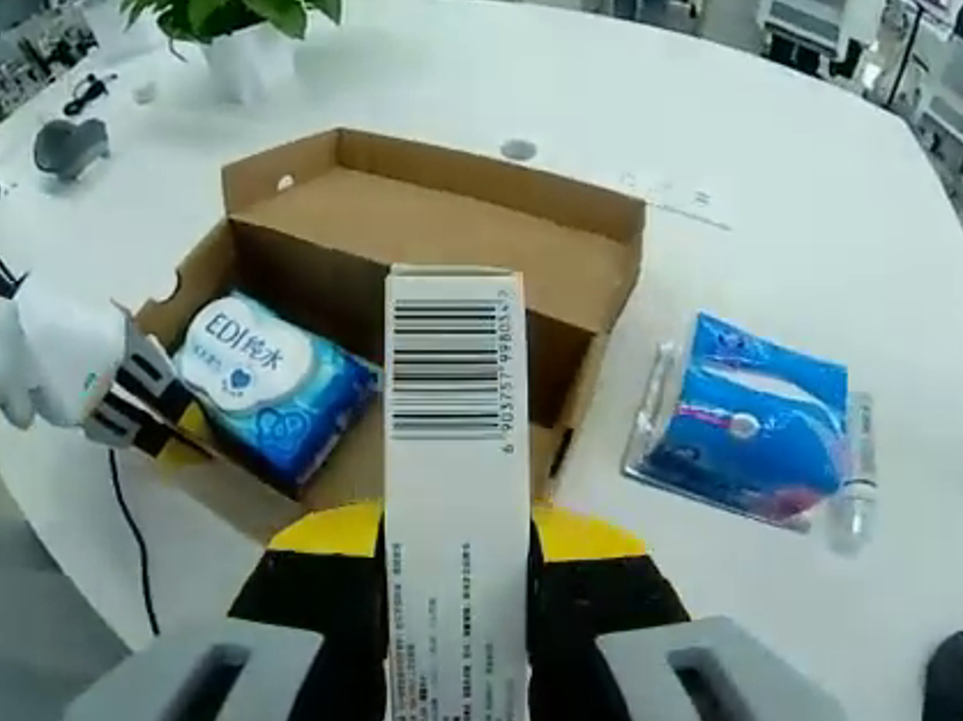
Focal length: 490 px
Operator: Seen by the camera, which item is not farther right, the wipes pack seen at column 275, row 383 or the barcode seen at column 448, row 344?
Robot: the wipes pack
Operator: Answer false or true: the barcode would be the shorter one if set beside the wipes pack.
Robot: true
Operator: If the barcode and the wipes pack were each packed in a box cut exactly to size, which box would the barcode go into, the bigger box or the smaller box?
Robot: the smaller box
Operator: Would a person facing the camera see the barcode to the right of the wipes pack?
Robot: no
